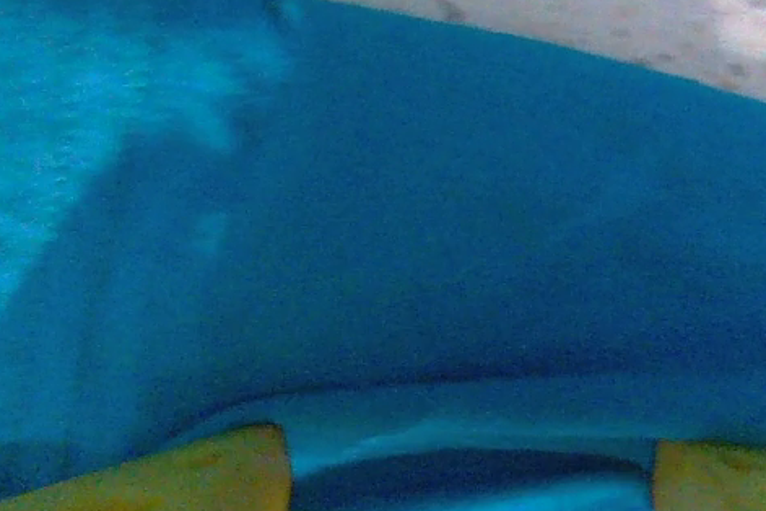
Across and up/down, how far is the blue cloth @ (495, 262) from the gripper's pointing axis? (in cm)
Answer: Right 0.3 centimeters, then up 2.9 centimeters.
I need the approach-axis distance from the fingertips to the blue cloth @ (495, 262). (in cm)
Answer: 0.8 centimeters.
